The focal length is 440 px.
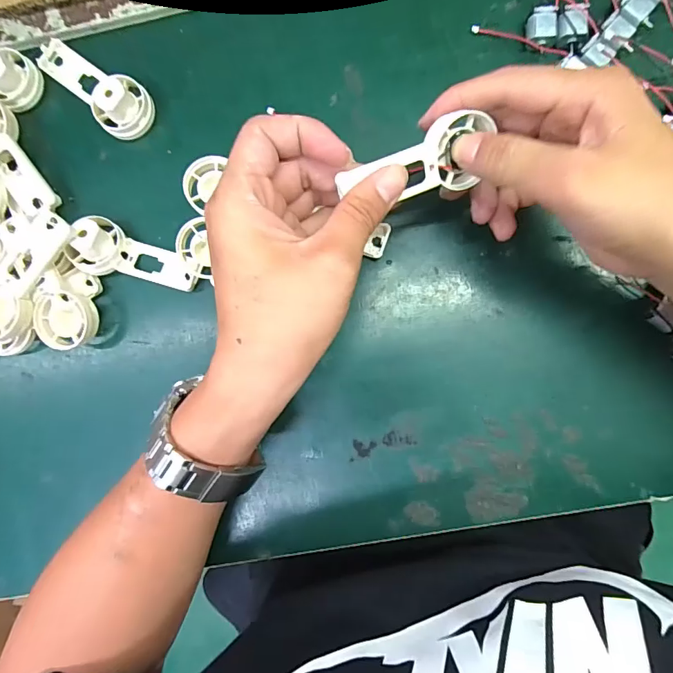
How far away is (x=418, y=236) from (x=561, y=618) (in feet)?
0.784

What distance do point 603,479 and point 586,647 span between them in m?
0.118

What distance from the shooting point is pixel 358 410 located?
12.14 inches

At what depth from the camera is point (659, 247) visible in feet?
0.633

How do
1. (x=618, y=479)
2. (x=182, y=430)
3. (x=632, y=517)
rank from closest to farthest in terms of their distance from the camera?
(x=182, y=430) → (x=618, y=479) → (x=632, y=517)

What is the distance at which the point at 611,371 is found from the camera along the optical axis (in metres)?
0.295

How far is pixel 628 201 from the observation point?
187mm

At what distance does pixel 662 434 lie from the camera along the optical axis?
29.3cm

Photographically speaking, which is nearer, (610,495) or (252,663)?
(252,663)

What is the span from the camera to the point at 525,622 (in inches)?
8.59

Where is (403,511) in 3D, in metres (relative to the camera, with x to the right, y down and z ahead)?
(0.046, 0.121, 0.302)

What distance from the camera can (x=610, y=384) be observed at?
296 mm

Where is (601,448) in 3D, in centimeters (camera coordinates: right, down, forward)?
(17.9, 7.6, 29.6)

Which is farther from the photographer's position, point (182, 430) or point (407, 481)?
point (407, 481)

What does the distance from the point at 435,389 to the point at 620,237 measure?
0.487ft

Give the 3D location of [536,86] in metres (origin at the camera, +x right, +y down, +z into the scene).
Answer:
(0.096, -0.120, 0.210)

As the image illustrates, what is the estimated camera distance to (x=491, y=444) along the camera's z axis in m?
0.301

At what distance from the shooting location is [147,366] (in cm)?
31.3

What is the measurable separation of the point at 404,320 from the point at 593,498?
0.568 ft

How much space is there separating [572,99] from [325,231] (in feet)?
0.426

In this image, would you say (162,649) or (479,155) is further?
(162,649)

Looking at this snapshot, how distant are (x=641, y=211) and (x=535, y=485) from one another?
19.0cm

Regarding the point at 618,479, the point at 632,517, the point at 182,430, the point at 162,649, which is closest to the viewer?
the point at 182,430
